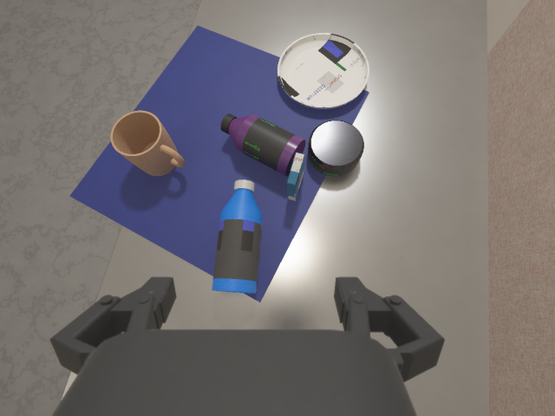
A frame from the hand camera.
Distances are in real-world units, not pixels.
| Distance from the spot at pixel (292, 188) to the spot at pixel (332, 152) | 90 millimeters |
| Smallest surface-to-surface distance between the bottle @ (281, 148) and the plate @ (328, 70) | 68 millimeters |
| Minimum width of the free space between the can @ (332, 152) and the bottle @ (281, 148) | 4 millimeters |
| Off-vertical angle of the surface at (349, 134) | 90° |
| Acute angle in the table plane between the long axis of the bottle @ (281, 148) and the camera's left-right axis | 31° |
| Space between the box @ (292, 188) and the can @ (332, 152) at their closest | 19 millimeters |
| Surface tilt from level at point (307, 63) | 0° |
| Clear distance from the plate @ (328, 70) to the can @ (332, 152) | 32 millimeters |
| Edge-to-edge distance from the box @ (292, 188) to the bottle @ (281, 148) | 4 millimeters |
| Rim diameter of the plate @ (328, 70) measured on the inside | 151 millimeters |
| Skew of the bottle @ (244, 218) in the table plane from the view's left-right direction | 86° |
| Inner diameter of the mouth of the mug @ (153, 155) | 68 millimeters |
